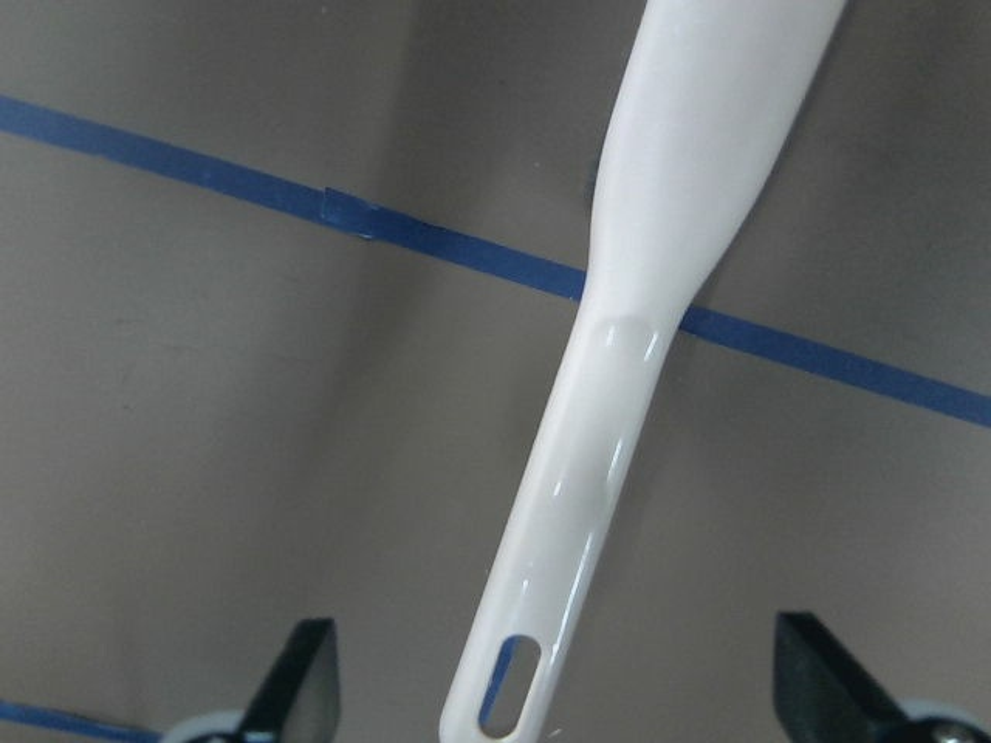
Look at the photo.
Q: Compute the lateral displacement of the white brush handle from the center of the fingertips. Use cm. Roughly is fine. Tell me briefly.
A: Roughly 3 cm to the right for the white brush handle.
